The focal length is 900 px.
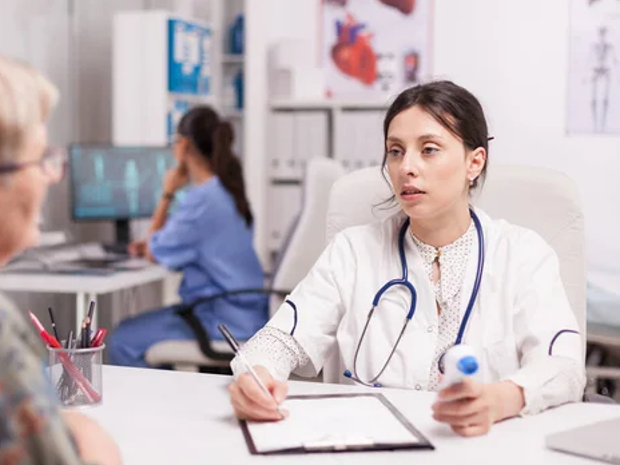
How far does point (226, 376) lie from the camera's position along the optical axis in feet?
5.00

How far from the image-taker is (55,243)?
154 inches

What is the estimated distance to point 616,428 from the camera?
4.03ft

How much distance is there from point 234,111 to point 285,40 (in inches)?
24.9

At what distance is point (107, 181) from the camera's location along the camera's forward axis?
390 cm

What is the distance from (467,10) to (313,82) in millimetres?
957

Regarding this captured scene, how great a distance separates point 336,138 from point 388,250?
110 inches

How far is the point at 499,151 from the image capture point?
501cm

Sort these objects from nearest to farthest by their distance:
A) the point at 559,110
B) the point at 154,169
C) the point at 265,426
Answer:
1. the point at 265,426
2. the point at 154,169
3. the point at 559,110

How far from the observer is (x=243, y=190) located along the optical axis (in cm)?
343

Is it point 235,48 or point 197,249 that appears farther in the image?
point 235,48

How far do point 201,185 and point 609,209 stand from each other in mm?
2448

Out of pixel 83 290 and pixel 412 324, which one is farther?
pixel 83 290

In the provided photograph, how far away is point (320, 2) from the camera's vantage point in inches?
208

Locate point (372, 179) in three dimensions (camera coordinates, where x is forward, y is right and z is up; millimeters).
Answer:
(1934, 132, 113)

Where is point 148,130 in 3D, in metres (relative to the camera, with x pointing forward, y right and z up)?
(4.46, -0.80, 0.51)

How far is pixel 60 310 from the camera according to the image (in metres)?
4.30

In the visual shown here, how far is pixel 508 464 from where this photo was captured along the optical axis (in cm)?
112

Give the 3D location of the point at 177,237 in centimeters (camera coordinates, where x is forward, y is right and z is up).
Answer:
(330, -49, -2)

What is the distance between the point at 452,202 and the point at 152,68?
3.03 metres

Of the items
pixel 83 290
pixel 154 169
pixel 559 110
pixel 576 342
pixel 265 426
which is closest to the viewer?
pixel 265 426

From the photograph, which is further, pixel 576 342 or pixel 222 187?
pixel 222 187

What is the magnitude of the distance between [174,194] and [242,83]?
1596mm
